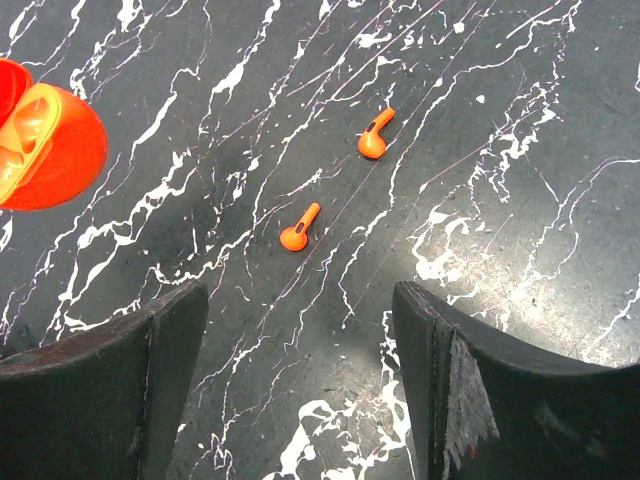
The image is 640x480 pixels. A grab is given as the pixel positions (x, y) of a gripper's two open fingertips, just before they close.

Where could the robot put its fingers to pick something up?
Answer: [[287, 209], [325, 251]]

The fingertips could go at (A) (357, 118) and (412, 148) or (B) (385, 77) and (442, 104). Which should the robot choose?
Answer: A

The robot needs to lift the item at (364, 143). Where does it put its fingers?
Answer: [[331, 141], [424, 133]]

